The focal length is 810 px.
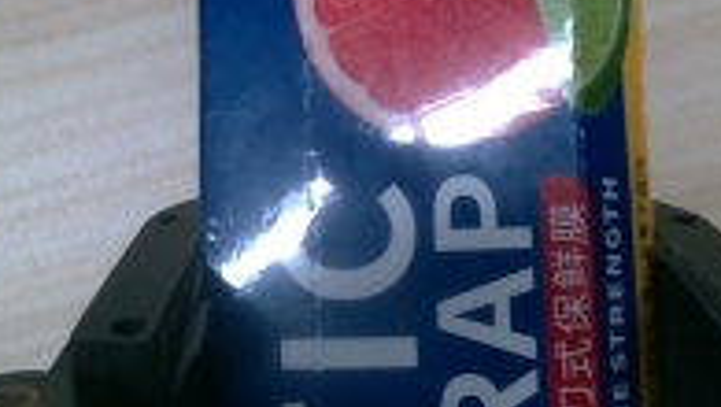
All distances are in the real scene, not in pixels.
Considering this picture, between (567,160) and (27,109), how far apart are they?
9.2 centimetres

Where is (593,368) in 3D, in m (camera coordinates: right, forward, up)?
(0.022, 0.076, -0.015)

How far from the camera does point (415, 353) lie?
0.07 meters

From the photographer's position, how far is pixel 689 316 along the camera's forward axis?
3.02 inches

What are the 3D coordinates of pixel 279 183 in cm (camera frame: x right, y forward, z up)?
(-0.8, 7.8, 0.2)

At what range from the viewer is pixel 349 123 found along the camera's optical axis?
0.255 feet

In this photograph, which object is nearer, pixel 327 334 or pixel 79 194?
pixel 327 334

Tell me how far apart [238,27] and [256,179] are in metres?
0.01

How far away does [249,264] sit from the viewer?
0.254ft

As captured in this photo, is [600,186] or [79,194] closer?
[600,186]

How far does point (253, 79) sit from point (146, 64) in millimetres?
61

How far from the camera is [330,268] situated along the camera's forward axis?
7.7cm

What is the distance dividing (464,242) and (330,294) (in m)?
0.01

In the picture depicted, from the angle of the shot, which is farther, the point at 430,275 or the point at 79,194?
the point at 79,194

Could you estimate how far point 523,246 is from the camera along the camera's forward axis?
0.08 metres

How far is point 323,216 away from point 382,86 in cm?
1.4

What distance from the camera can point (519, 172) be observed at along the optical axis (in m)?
0.08

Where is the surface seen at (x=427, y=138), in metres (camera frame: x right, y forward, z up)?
(0.006, 0.077, 0.006)

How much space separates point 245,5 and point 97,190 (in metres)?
0.06

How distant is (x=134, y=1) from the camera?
0.438ft

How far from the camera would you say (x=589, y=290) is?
77mm
